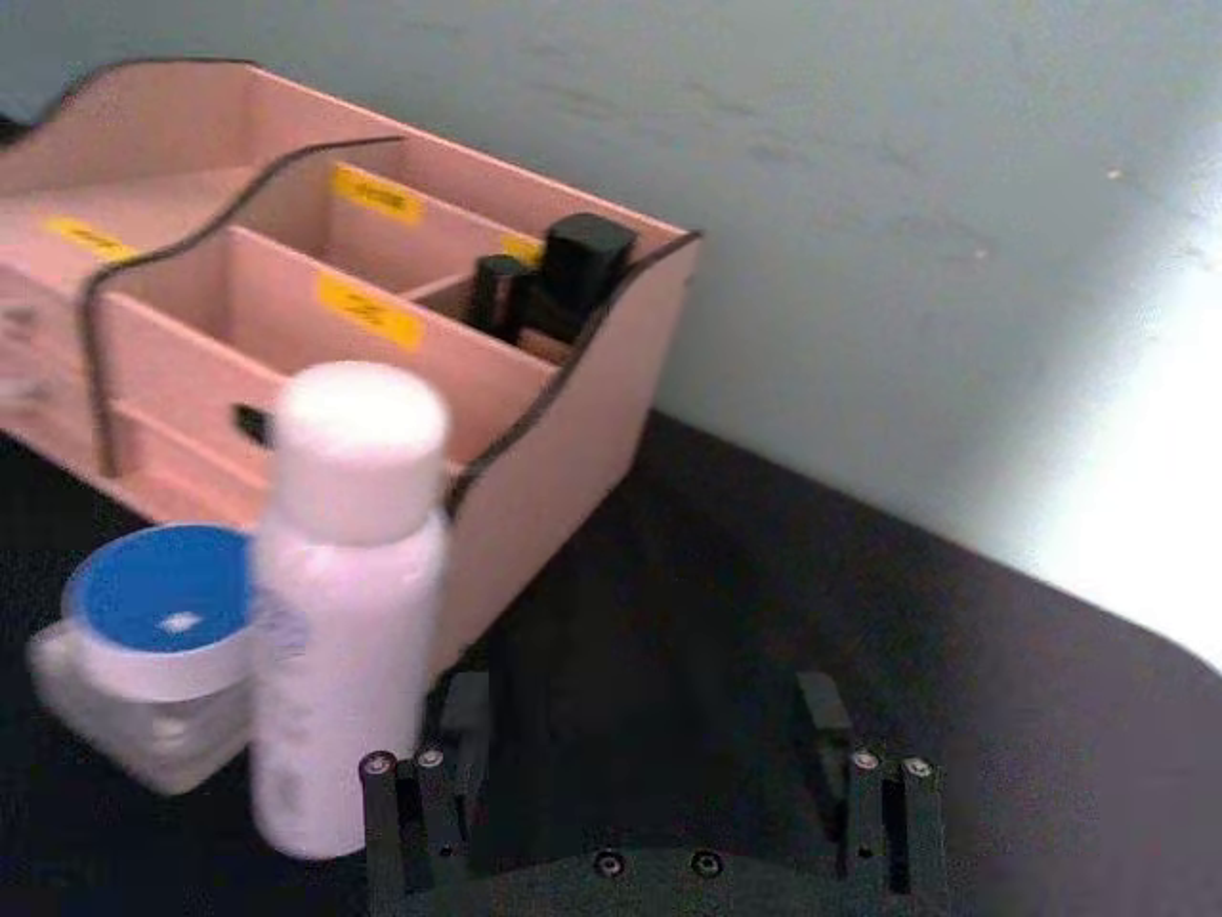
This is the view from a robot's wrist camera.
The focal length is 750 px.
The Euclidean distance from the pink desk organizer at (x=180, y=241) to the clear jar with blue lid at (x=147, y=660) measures 7.0 in.
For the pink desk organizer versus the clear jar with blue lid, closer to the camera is the clear jar with blue lid.
